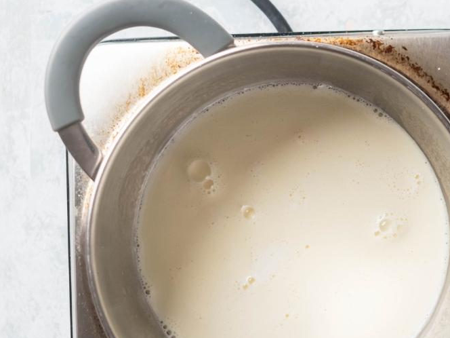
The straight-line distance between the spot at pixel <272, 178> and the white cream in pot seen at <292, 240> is 33 mm.
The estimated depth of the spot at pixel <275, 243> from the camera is 677 mm.
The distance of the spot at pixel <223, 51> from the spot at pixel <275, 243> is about 113 mm.
